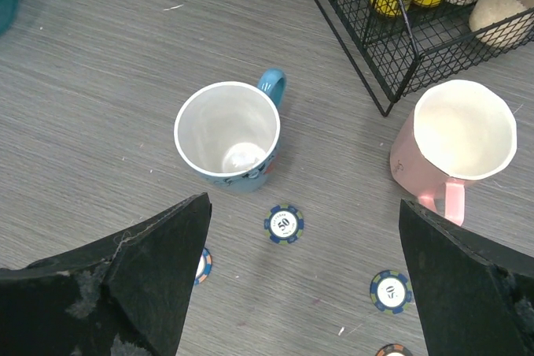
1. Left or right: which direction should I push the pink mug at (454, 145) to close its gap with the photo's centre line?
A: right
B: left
B
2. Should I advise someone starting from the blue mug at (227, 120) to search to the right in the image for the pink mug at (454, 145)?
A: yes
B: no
A
